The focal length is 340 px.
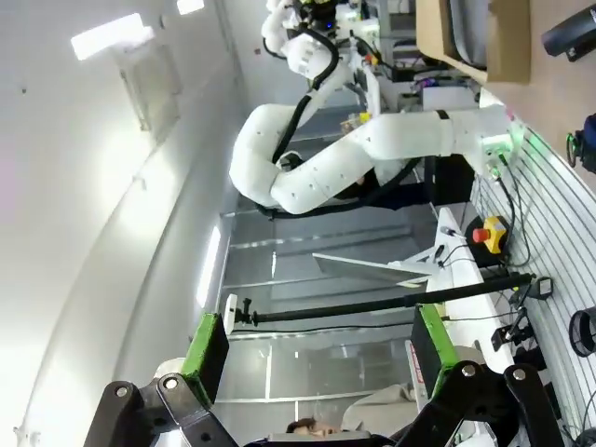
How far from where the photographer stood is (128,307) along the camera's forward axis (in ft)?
6.994

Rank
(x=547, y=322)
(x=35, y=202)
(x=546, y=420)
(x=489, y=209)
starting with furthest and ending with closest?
(x=35, y=202) > (x=489, y=209) > (x=547, y=322) > (x=546, y=420)

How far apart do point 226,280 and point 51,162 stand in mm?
2521

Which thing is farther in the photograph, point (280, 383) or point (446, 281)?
point (280, 383)

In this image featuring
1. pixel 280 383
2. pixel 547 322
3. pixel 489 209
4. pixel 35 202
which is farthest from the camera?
pixel 280 383

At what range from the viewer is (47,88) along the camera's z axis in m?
1.514

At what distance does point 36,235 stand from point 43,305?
1.223 feet

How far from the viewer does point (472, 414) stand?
3.08 inches

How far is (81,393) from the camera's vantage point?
1497 mm

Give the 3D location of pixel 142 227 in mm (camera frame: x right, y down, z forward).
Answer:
(-1223, -20, 2472)

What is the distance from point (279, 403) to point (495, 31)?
3.074m

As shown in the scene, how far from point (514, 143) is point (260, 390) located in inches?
118.60

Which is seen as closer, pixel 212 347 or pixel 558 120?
pixel 212 347

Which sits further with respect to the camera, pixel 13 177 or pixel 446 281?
pixel 13 177

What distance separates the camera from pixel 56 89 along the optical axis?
5.249ft

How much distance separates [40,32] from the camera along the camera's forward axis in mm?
1386

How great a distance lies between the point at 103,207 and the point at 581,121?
241.5cm

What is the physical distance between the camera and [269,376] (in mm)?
2980

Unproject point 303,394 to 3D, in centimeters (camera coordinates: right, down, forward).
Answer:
(4.6, 147.6, 281.1)

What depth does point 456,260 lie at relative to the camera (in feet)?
3.095

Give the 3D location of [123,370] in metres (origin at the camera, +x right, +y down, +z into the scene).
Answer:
(-1.178, 0.944, 1.947)

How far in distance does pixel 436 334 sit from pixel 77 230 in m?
2.149

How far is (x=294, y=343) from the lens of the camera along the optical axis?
3201 mm
